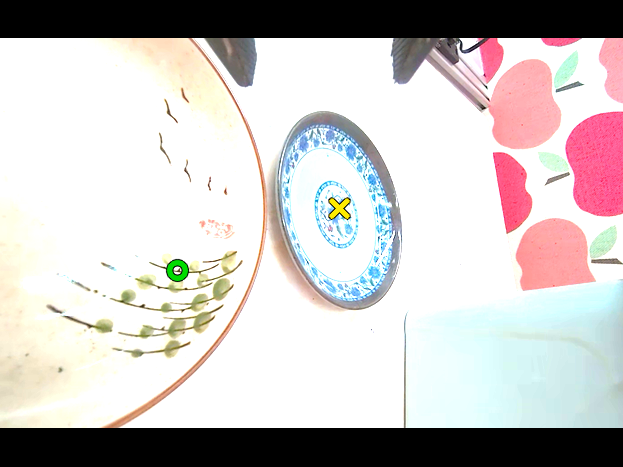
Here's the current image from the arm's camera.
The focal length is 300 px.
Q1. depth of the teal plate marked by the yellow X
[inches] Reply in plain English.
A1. The teal plate marked by the yellow X appears at a camera distance of 10.1 inches.

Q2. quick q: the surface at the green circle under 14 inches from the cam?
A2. yes

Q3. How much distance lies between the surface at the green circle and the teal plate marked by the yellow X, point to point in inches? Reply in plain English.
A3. As the crow flies, the surface at the green circle to the teal plate marked by the yellow X is 5.6 inches.

